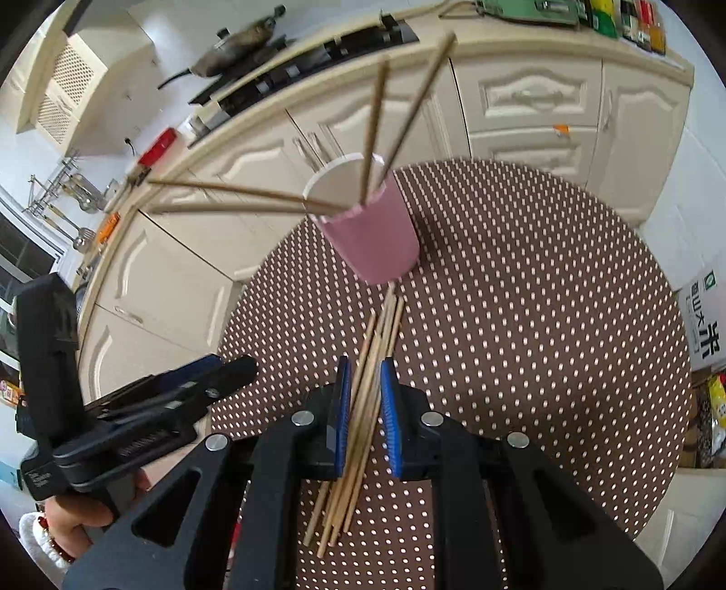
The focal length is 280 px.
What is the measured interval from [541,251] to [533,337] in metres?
0.091

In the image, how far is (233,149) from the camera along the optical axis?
653 millimetres

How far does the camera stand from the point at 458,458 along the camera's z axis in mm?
61

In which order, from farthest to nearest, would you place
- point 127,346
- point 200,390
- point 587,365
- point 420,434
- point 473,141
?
point 127,346
point 473,141
point 587,365
point 200,390
point 420,434

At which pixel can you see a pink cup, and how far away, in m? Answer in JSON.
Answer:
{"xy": [372, 232], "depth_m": 0.223}

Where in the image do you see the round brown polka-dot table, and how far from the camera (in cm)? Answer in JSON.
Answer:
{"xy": [536, 291], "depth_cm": 22.5}

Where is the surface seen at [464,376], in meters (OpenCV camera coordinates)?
(0.087, 0.068, 0.221)

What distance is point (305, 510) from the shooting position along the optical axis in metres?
0.211

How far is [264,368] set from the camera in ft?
1.004

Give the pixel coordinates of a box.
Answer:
[708,318]

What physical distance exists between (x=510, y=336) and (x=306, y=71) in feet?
2.447

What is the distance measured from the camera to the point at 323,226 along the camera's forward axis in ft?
0.713

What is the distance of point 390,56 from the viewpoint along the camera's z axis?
419 millimetres

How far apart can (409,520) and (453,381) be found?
132 mm

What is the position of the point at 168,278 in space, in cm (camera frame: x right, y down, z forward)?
(-83.2, -7.2, 99.4)

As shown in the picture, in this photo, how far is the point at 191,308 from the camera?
1107mm

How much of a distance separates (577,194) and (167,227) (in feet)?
4.265

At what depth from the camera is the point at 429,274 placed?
275 millimetres

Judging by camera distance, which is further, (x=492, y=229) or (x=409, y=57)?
(x=409, y=57)

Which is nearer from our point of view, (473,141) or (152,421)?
(152,421)
